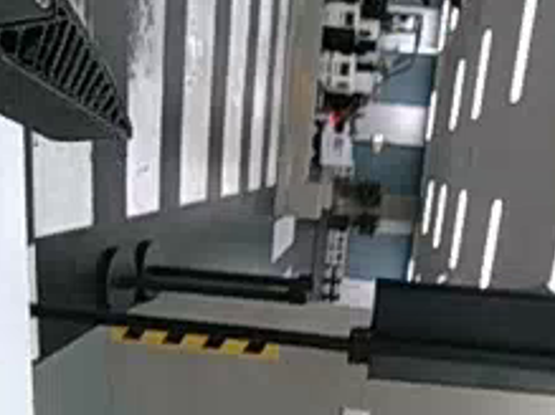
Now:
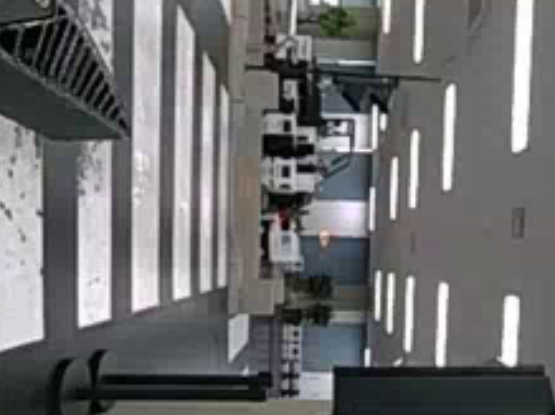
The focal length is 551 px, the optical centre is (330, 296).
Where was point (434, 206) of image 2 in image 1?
[498, 117]
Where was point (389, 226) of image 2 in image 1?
[447, 136]
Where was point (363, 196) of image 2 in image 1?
[424, 101]
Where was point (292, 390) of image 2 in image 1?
[333, 296]
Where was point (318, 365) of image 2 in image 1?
[360, 272]
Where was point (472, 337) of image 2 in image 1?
[522, 259]
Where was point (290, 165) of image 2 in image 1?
[349, 62]
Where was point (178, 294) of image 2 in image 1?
[226, 191]
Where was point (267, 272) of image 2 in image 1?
[316, 175]
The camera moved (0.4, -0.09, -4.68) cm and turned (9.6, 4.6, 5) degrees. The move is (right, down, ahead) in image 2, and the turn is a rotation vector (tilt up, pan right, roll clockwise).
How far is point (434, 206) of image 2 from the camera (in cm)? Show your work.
Match in image 1: (498, 117)
Lens distortion: small
Without the rotation = (498, 117) rotated by (-9.6, -4.6, -5) degrees = (434, 206)
Parallax in x = 434 - 434 = 0 px, too small to triangulate
Depth by eye: about 742.9 cm
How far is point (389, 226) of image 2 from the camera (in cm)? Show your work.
Match in image 1: (447, 136)
Lens distortion: small
Without the rotation = (447, 136) rotated by (-9.6, -4.6, -5) degrees = (388, 226)
Parallax in x = 388 - 389 = -1 px, too small to triangulate
Depth by eye: about 1019.1 cm
